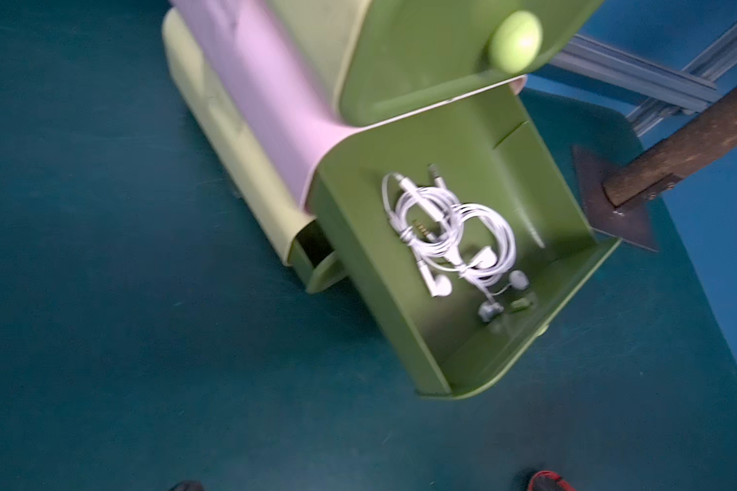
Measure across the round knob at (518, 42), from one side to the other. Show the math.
True span ≈ 2.3 cm
Opposite edges: (495, 29), (537, 53)
Span in the image = √((537 - 495)² + (53 - 29)²) = 48 px
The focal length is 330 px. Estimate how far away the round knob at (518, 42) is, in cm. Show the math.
Depth = focal length × true span / span in the image = 330 × 2.3 / 48 = 15.8 cm
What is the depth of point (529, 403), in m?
0.329
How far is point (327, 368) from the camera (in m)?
0.271
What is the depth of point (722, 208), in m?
0.514
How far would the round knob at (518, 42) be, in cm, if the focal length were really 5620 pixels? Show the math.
Depth = focal length × true span / span in the image = 5620 × 2.3 / 48 = 269.3 cm
